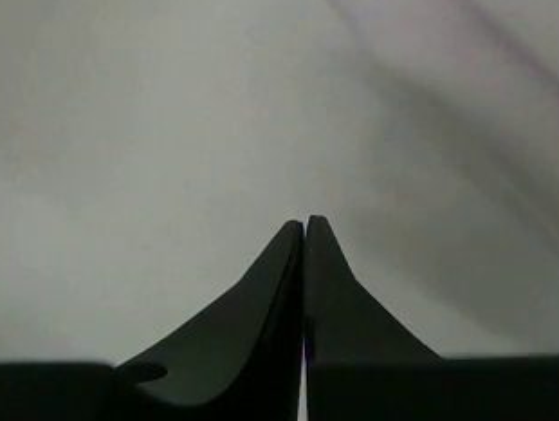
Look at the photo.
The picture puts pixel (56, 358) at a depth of 29 centimeters.
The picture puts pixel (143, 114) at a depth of 23 centimeters.
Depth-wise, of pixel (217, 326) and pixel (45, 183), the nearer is pixel (217, 326).
